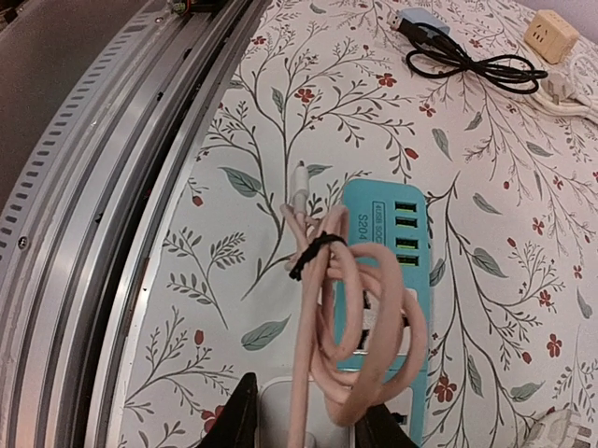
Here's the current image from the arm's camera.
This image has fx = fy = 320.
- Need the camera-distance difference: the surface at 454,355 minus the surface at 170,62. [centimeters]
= -9.7
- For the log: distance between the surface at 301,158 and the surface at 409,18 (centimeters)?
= 20.3
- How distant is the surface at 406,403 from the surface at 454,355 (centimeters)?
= 5.7
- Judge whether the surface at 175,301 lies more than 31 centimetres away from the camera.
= no
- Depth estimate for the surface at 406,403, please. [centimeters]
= 12.8
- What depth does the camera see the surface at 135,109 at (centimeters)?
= 23.6
